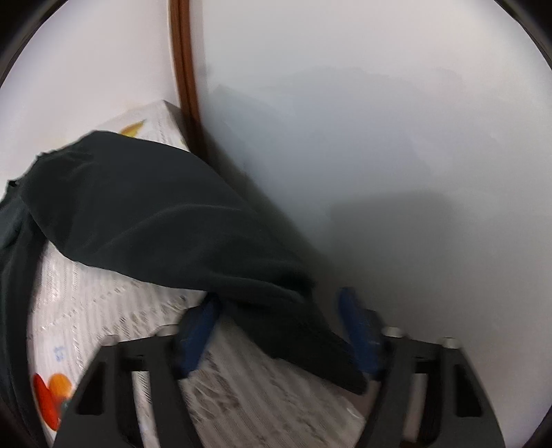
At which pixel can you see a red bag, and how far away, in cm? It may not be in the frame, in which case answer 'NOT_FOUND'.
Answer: NOT_FOUND
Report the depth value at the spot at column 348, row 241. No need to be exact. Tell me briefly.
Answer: The distance between the lens and the spot at column 348, row 241 is 16 cm.
